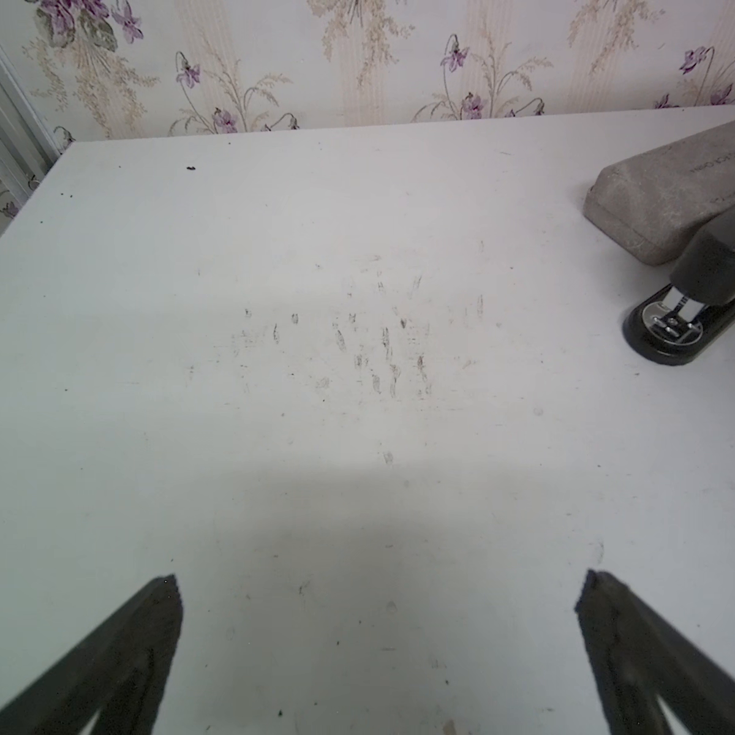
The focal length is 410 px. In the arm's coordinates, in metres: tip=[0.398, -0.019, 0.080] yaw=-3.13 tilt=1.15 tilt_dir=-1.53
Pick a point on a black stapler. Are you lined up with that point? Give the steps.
Black stapler: pixel (723, 274)
Going straight down, the gripper lands at: (396, 641)
Error right in the image ≈ 0.144 m
Error up in the image ≈ 0.117 m
Image right, in the arm's axes = (cos(yaw), sin(yaw)) = (cos(-3.13), sin(-3.13)) = (-1.000, -0.012)
Image up, in the arm's axes = (-sin(yaw), cos(yaw)) = (0.012, -1.000)
Move = error right * image right + error up * image up = 0.144 * (-1.000, -0.012) + 0.117 * (0.012, -1.000) = (-0.143, -0.119) m
New position = tip + move = (0.398, -0.019) + (-0.143, -0.119) = (0.255, -0.138) m
Distance to move = sqrt((-0.143)^2 + (-0.119)^2) = 0.186 m
Lined up (within 0.02 m)? 0.186 >= 0.02, so no
